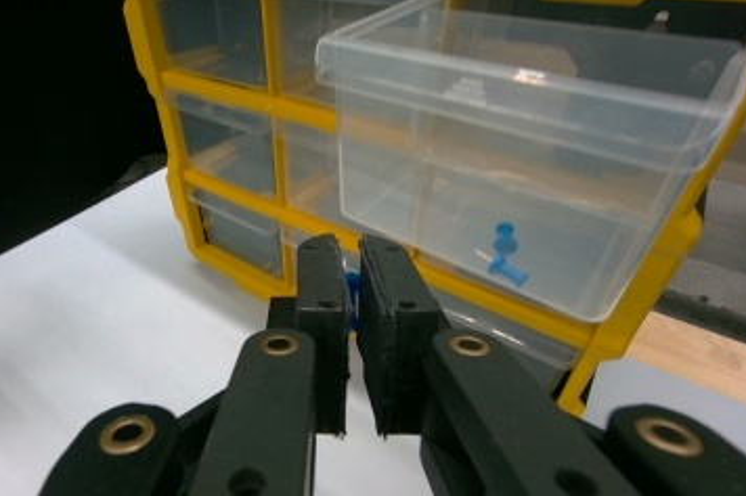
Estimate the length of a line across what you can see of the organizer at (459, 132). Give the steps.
Actual span ≈ 40.0 cm
Edges: (129, 25), (696, 237)
Span in pixels = √((696 - 129)² + (237 - 25)²) = 605 px
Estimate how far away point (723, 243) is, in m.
1.420
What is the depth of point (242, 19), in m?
0.310
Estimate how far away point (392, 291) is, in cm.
8.3
